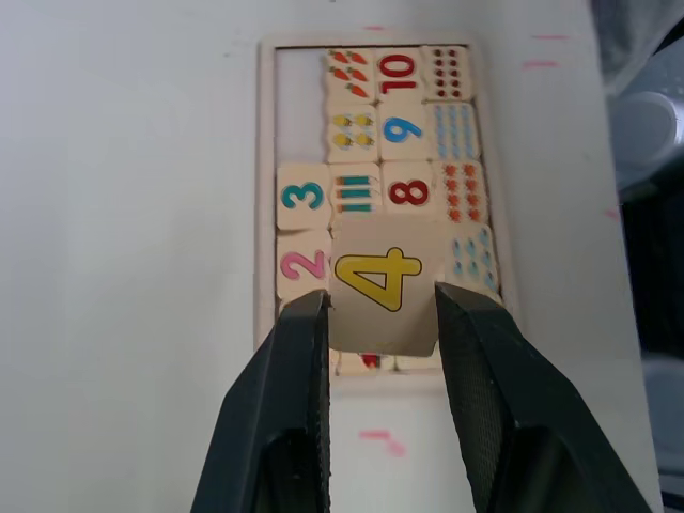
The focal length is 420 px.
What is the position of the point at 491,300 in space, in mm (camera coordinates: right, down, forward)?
(30, 9, 86)

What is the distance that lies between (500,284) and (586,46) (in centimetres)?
15.9

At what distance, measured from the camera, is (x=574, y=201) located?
22.7cm

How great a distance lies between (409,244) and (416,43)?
0.191 m

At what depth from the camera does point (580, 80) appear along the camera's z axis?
0.803 ft

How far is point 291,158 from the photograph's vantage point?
22.6cm

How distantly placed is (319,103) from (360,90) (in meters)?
0.024

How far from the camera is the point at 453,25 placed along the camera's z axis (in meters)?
0.252

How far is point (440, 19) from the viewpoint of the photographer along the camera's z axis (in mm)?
253

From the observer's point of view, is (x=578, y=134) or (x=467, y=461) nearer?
(x=467, y=461)

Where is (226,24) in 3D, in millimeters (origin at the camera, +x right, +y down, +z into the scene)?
(-68, -137, 247)

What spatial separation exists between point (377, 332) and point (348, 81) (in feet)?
0.583

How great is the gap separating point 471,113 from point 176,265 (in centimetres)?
17.8

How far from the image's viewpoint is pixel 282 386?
0.215ft

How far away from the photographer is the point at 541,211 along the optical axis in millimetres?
226

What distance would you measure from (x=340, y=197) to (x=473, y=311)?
14.6cm

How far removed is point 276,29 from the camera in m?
0.248

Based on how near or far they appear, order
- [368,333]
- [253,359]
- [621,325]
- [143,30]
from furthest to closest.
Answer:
[143,30], [621,325], [368,333], [253,359]

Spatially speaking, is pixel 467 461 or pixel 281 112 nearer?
pixel 467 461

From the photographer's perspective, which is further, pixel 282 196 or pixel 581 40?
pixel 581 40

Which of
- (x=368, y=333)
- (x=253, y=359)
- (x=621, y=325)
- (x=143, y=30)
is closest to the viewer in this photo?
(x=253, y=359)

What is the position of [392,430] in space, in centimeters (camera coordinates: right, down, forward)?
(2.4, 8.2, 19.8)

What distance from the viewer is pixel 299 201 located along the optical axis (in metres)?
0.218
